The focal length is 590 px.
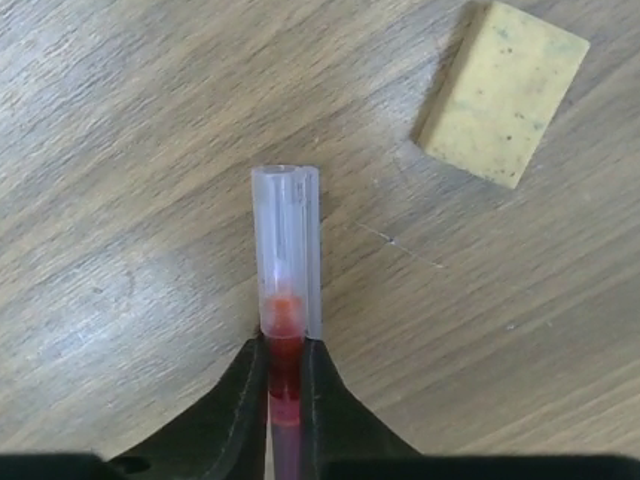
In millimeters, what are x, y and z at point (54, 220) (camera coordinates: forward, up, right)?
(140, 5, -64)

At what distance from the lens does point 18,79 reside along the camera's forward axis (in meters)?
0.13

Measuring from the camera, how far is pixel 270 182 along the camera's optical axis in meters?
0.13

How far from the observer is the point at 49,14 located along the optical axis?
12.5 cm

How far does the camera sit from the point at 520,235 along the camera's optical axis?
0.14m

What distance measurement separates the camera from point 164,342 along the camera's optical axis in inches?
5.91

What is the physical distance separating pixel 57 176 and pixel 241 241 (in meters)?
0.05

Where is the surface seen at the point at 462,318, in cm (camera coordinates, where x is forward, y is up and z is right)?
(14.9, -2.0, 3.6)

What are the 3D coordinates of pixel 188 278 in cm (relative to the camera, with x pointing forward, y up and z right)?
(14.5, -1.0, -3.3)

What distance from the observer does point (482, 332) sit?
0.15 m

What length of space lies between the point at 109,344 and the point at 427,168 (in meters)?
0.09

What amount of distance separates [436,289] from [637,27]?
72 millimetres

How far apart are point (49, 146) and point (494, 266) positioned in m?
0.11

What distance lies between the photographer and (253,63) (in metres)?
0.13

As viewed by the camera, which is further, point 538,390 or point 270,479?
point 538,390

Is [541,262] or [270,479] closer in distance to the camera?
[270,479]

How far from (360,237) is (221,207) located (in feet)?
0.11

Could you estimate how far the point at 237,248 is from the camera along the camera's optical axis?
142mm

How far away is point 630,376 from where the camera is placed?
155 millimetres

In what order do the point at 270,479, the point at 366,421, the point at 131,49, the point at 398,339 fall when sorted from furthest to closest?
the point at 398,339 → the point at 131,49 → the point at 366,421 → the point at 270,479

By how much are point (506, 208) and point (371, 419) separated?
7.0 centimetres

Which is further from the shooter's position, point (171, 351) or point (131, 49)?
point (171, 351)

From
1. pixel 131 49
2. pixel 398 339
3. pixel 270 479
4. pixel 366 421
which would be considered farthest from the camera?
pixel 398 339
